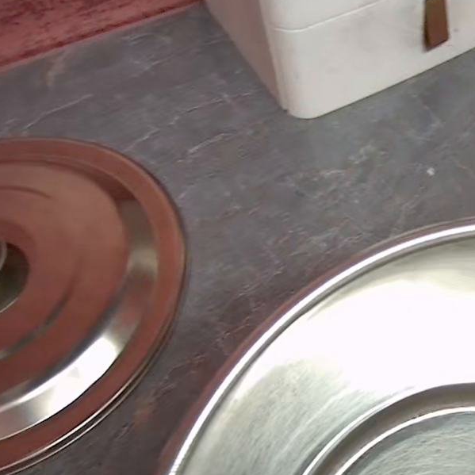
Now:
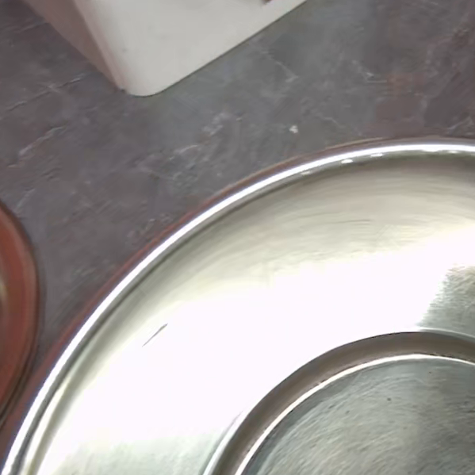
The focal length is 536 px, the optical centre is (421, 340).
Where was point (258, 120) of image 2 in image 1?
[400, 157]
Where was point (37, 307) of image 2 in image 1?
[181, 289]
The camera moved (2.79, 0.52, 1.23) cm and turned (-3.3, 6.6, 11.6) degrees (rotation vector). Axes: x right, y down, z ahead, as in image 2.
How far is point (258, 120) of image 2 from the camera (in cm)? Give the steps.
In image 1: (400, 157)
Lens distortion: small, but non-square pixels can throw off triangulation
Estimated depth: about 41.8 cm
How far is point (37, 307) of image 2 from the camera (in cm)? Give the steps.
In image 1: (181, 289)
Lens distortion: small
Without the rotation = (181, 289) rotated by (3.3, -6.6, -11.6) degrees = (92, 313)
Parallax in x = 92 - 37 = 55 px
Pixels from centre = 92 - 421 = -329 px
Depth = (focal length * move right - pixels from centre * move ahead) / parallax = (536 * 2.79 - (-329) * 1.23) / 55 = (1495.44 - (-404.67)) / 55 = 1900.11 / 55 = 34.5 cm
